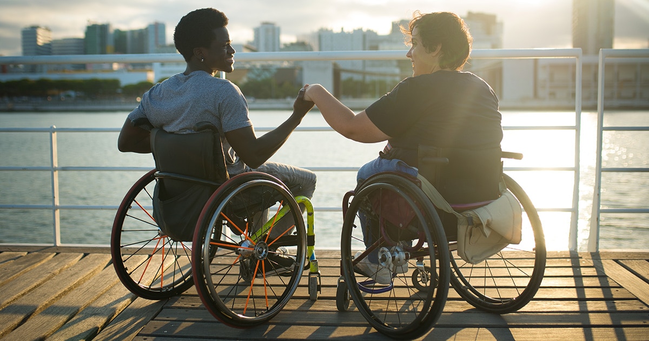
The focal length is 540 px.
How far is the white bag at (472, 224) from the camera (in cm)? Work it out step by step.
Opposite edges: (417, 176), (520, 242)
Real size ≈ 33.6 cm
Size in the image = √((520 - 417)² + (242 - 176)²) = 122 px
Depth = focal length · real size / size in the image = 540 · 33.6 / 122 = 148.7 cm
